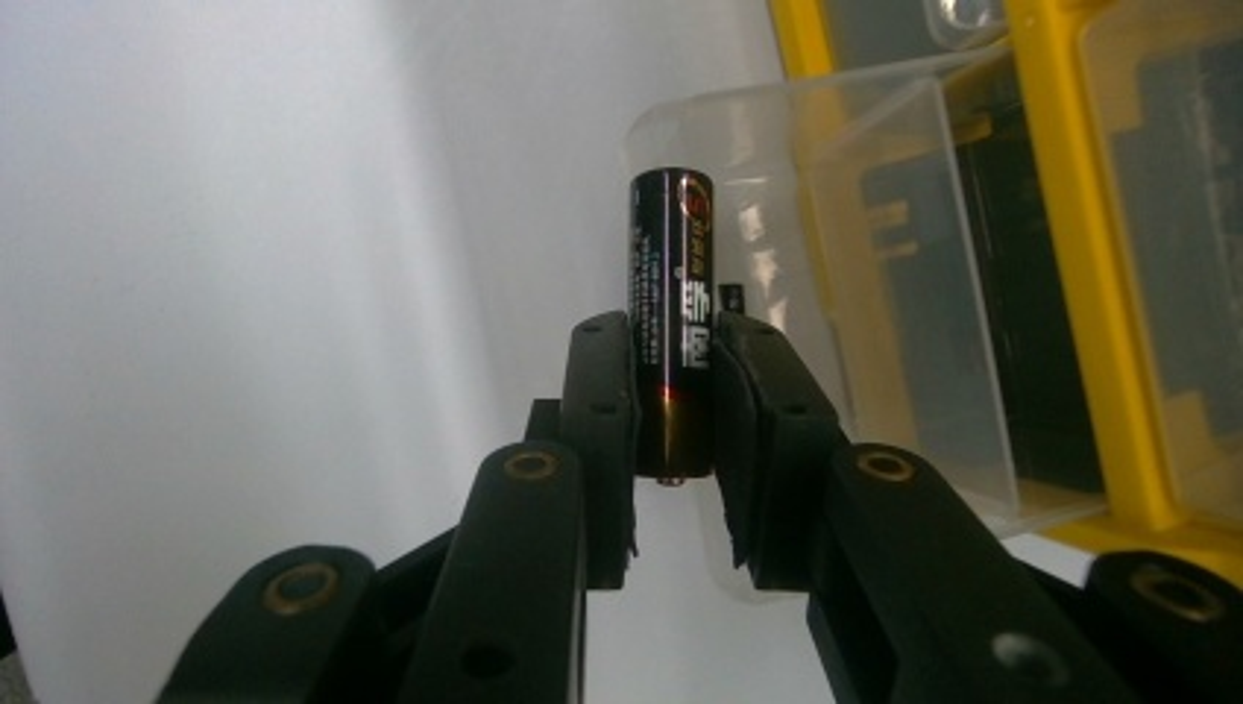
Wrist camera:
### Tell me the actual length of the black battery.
51 mm.

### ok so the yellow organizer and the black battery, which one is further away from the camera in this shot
The yellow organizer.

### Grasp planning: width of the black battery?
13 mm.

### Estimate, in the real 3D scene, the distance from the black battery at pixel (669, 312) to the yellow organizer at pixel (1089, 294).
111 mm.

